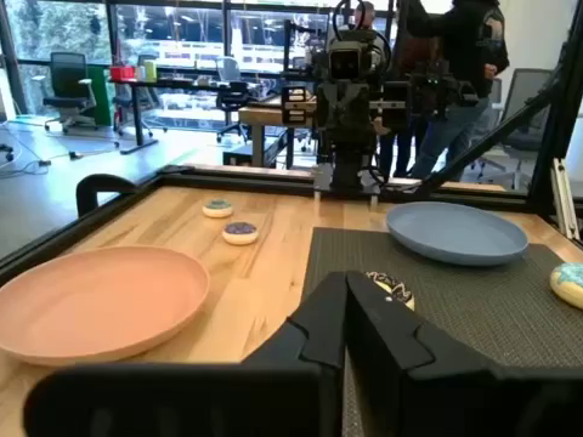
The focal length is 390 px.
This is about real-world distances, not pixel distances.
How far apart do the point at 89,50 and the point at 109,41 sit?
1.135 ft

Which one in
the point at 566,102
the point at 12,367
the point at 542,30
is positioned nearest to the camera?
the point at 12,367

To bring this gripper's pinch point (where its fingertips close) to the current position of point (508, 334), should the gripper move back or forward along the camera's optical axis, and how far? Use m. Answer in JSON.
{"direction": "forward", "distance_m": 0.272}

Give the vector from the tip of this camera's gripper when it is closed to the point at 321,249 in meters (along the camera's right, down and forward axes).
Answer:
(0.027, 0.023, 0.443)

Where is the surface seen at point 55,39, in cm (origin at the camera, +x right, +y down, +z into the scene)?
(-266.1, -202.1, 456.2)

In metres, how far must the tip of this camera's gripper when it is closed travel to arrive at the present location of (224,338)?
0.29

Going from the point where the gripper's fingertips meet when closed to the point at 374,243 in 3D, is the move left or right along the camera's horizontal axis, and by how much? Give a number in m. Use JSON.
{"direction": "right", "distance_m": 0.107}

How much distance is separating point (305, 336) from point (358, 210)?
649 mm

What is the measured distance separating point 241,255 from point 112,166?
4019 millimetres

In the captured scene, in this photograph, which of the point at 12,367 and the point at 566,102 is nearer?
the point at 12,367

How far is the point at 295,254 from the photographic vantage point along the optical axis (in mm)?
537

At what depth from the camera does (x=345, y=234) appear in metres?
0.60

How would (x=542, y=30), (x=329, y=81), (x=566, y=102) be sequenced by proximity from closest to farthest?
(x=329, y=81) → (x=566, y=102) → (x=542, y=30)

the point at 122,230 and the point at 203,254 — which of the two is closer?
the point at 203,254

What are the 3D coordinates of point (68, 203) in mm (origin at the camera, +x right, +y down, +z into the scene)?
(-1817, -123, 3293)

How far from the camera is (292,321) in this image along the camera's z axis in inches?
2.94

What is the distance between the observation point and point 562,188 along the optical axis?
0.67 m

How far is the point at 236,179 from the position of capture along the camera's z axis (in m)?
0.82

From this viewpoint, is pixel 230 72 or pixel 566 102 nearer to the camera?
pixel 566 102

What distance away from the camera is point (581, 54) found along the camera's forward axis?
2.094ft

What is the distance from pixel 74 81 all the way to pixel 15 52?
74.5 cm

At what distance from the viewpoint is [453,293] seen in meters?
0.45

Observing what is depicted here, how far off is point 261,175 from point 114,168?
12.111 feet

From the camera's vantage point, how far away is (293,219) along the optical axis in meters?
0.66

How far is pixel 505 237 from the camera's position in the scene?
55.2 centimetres

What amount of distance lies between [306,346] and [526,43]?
4.41 meters

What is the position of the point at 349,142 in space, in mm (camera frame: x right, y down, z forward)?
(104, -136, 702)
